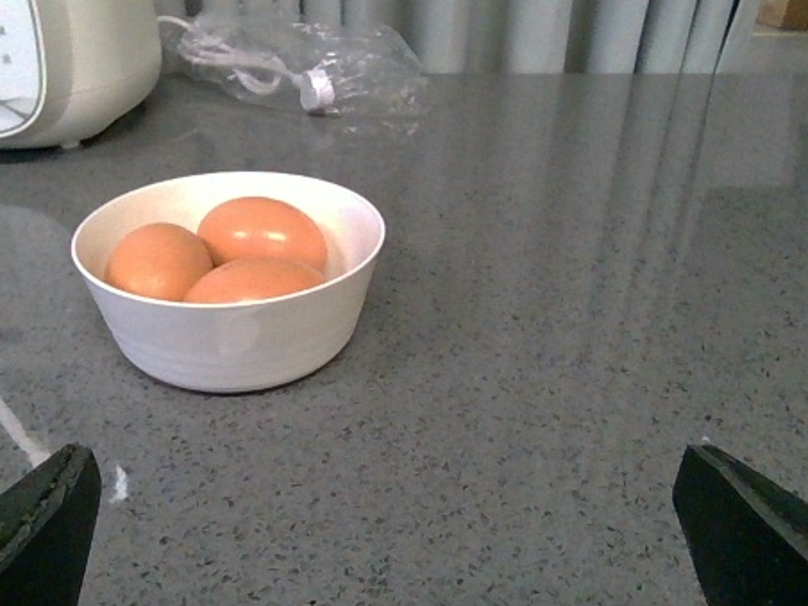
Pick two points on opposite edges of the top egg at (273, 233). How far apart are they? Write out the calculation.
Physical size ≈ 5.2 cm
Edge pixels: (199, 228), (322, 237)
Size in pixels = √((322 − 199)² + (237 − 228)²) = 123 px
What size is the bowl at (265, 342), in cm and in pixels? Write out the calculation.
Physical size ≈ 9.6 cm
Edge pixels: (86, 282), (369, 282)
Size in pixels = 369 − 86 = 283 px
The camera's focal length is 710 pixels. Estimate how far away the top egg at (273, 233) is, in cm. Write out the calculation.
Distance from the camera = focal length × physical size / size in pixels = 710 × 5.2 / 123 = 30.0 cm
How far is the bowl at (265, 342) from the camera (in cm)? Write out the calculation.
Distance from the camera = focal length × physical size / size in pixels = 710 × 9.6 / 283 = 24.1 cm
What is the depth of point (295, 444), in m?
0.237
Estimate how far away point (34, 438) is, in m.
0.239
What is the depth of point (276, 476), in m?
0.225
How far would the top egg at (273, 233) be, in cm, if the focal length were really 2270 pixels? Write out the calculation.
Distance from the camera = focal length × physical size / size in pixels = 2270 × 5.2 / 123 = 96.0 cm
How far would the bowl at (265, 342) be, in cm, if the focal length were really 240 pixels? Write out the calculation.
Distance from the camera = focal length × physical size / size in pixels = 240 × 9.6 / 283 = 8.1 cm
